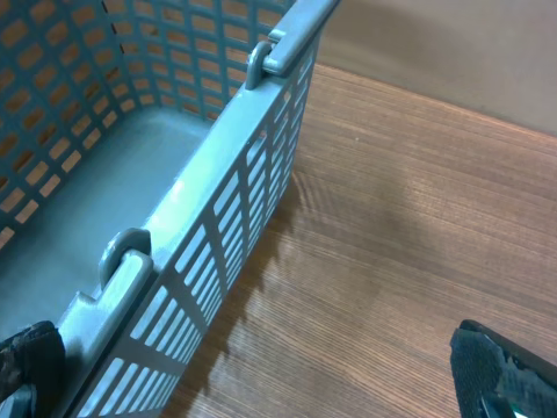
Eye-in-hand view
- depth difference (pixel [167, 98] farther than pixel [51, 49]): 4.7 inches
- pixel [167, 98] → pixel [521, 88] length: 17.0 inches
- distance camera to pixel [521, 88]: 18.3 inches
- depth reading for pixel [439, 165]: 18.5 inches
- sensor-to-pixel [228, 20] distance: 12.6 inches
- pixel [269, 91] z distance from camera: 6.8 inches
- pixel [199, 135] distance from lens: 18.2 inches
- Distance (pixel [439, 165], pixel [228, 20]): 11.9 inches
